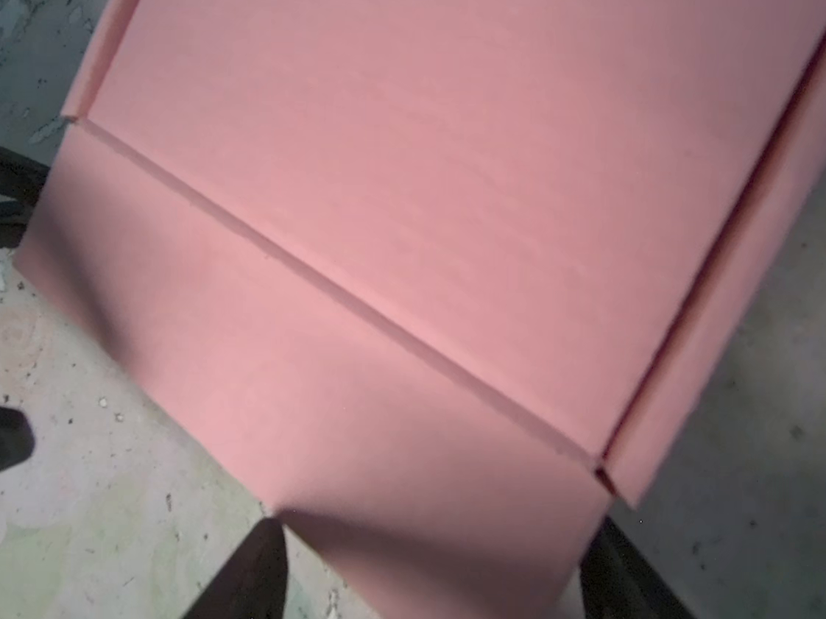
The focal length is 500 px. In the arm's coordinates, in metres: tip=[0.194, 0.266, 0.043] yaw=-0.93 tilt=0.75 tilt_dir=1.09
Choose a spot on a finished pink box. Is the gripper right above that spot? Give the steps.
Finished pink box: pixel (488, 47)
Spot straight below the gripper: (419, 542)
Gap right in the picture ≈ 0.019 m
Gap up in the picture ≈ 0.084 m
Picture right, in the arm's axes = (cos(yaw), sin(yaw)) = (cos(-0.93), sin(-0.93)) = (0.598, -0.802)
Picture up, in the arm's axes = (-sin(yaw), cos(yaw)) = (0.802, 0.598)
Move = gap right × picture right + gap up × picture up = 0.019 × (0.598, -0.802) + 0.084 × (0.802, 0.598) = (0.079, 0.035) m
Target = tip + move = (0.194, 0.266) + (0.079, 0.035) = (0.273, 0.301) m
Length of the move = √(0.079² + 0.035²) = 0.086 m
Lined up (within 0.02 m)? 0.086 ≥ 0.02, so no
